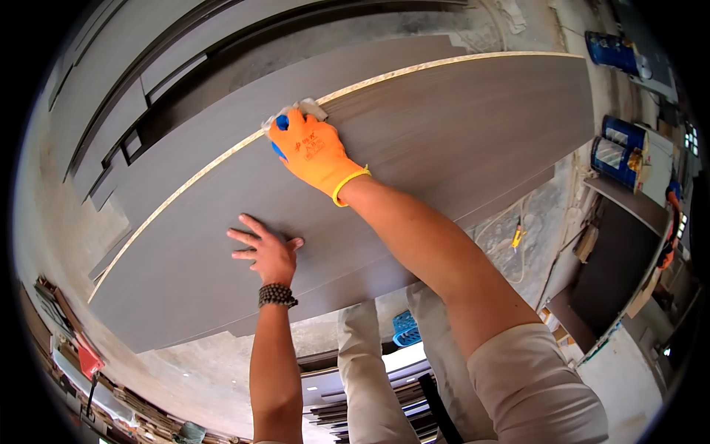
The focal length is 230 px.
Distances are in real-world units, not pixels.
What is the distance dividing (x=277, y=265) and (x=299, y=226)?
11.8 centimetres

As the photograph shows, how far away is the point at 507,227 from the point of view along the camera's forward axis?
40.44 inches

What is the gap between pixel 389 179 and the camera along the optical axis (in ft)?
1.579

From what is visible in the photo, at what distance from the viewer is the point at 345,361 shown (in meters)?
0.520

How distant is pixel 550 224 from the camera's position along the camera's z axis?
1141mm

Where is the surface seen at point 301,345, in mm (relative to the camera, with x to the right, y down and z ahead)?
(-337, 646, 1106)

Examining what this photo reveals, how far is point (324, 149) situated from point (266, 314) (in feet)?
0.956

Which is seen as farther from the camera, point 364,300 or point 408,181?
point 364,300

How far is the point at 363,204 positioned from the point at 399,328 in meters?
0.960

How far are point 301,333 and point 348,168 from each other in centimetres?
99.0

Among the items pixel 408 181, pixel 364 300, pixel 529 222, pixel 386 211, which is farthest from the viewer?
pixel 529 222

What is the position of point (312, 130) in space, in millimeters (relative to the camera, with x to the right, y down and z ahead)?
(-81, -159, 339)

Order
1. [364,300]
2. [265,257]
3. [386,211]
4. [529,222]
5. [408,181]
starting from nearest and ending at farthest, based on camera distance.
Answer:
[386,211] → [265,257] → [408,181] → [364,300] → [529,222]

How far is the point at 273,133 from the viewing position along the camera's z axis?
33.5 centimetres

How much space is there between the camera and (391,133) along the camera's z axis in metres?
0.426

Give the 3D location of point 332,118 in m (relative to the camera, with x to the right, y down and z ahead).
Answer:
(-0.056, -0.207, 0.395)

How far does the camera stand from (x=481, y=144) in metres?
0.478

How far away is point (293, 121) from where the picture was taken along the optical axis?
0.331m

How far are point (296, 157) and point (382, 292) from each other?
53.5cm

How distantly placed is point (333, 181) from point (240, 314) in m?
0.500

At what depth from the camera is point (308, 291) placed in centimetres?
58.3

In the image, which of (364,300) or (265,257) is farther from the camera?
(364,300)
